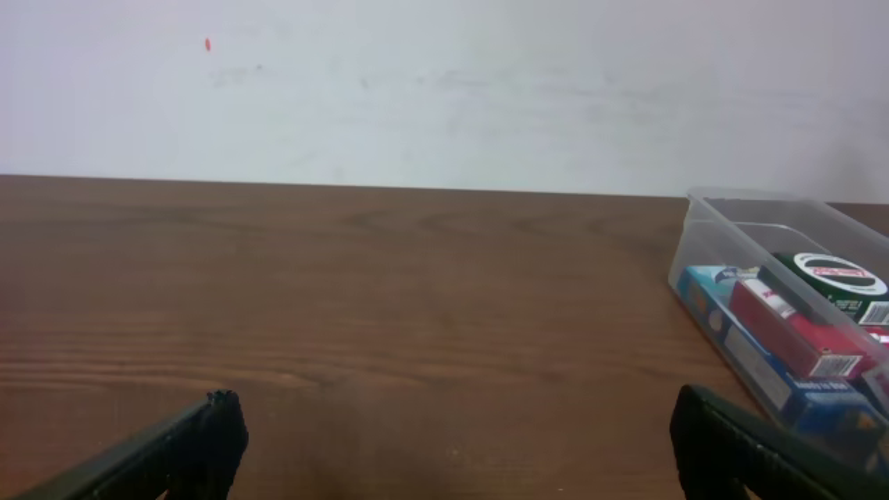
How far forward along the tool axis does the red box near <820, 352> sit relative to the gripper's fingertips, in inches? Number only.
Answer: 6.5
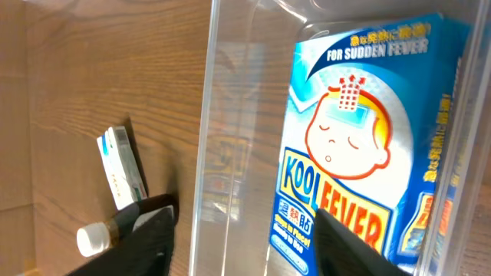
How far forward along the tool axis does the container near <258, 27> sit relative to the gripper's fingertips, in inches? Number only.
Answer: 7.5
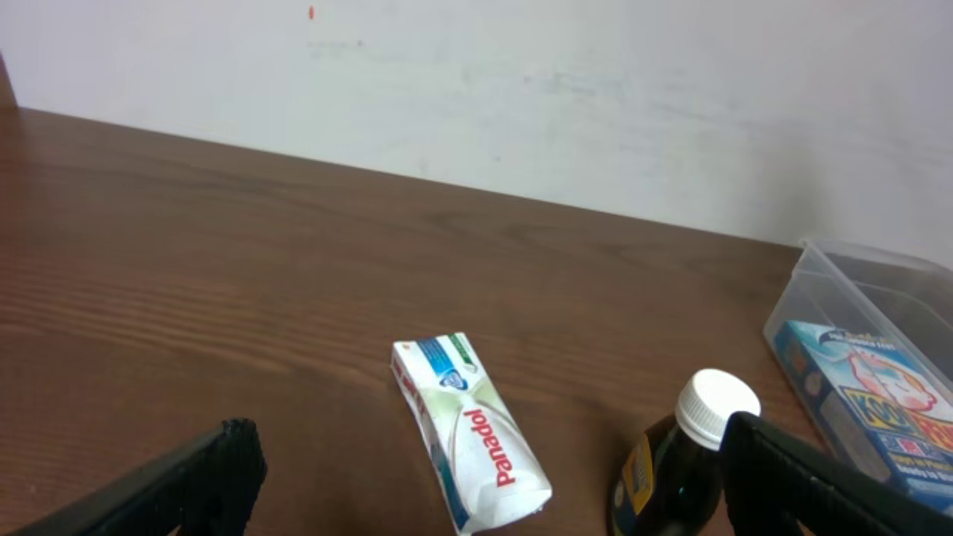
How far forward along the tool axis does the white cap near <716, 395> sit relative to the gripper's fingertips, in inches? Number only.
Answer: 3.6
